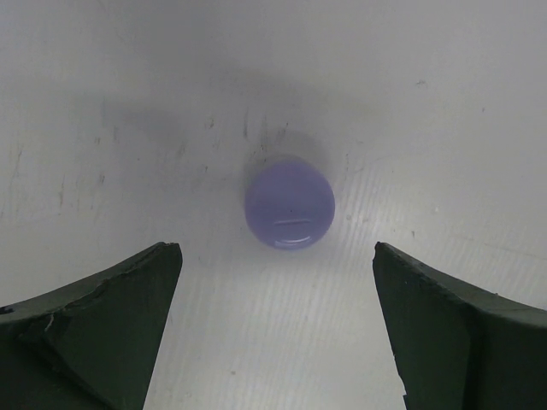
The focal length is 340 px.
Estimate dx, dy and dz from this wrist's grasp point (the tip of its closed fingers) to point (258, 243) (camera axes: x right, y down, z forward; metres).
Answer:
(-0.009, 0.003, 0.050)

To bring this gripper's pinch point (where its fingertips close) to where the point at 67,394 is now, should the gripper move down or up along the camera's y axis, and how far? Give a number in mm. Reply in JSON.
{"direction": "down", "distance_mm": 24}

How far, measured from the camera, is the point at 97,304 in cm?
8.4

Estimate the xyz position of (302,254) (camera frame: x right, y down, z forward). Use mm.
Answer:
(17, 28, 202)

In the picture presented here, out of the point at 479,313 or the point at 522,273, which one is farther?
the point at 522,273

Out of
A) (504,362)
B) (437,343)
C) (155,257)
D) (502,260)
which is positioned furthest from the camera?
(502,260)

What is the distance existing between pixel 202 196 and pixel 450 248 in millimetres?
154

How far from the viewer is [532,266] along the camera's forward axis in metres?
0.210

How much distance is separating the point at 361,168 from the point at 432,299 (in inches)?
4.41

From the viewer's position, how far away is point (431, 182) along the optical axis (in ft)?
0.640

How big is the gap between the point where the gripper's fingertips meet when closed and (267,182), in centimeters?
3.9

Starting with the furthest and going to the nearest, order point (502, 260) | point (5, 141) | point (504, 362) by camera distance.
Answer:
point (502, 260) > point (5, 141) > point (504, 362)

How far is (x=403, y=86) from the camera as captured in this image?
18.2cm

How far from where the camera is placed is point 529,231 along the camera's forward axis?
8.06 inches

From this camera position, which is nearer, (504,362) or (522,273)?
(504,362)

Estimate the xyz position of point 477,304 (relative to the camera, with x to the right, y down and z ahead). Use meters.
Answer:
(0.048, 0.023, 0.078)

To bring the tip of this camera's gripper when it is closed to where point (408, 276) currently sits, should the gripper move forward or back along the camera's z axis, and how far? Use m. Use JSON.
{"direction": "back", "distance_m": 0.043}

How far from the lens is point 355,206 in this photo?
0.197 metres

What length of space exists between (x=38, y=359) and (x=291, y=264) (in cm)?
15.0

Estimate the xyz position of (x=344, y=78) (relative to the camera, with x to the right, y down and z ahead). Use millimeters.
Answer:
(38, -70, 180)

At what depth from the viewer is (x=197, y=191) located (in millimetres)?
191

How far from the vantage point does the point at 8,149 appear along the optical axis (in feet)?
0.596

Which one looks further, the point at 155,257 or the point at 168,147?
the point at 168,147

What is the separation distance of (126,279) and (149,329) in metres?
0.027

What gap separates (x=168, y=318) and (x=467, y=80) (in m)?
0.223

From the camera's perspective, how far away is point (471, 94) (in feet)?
0.606

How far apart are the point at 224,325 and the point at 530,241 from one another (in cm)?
19.8
